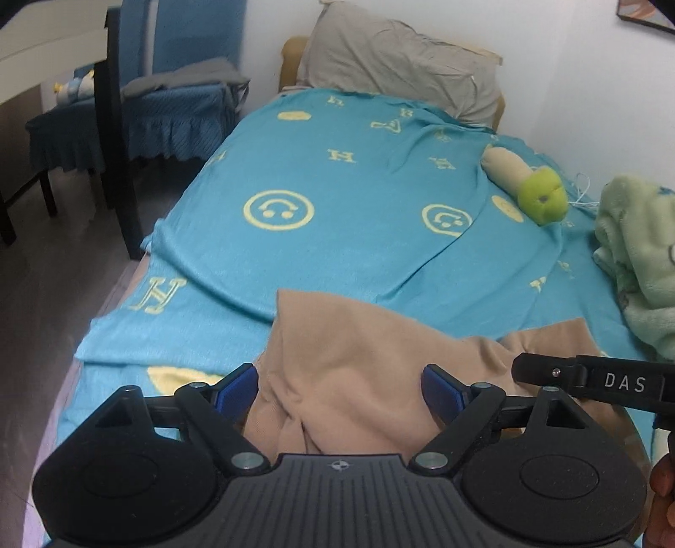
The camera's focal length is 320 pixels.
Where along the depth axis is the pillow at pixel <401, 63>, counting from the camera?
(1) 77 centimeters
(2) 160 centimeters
1
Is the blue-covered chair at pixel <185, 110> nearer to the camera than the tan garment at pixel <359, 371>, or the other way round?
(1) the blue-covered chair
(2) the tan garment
2
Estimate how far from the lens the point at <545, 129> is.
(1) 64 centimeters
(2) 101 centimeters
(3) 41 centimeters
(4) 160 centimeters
2
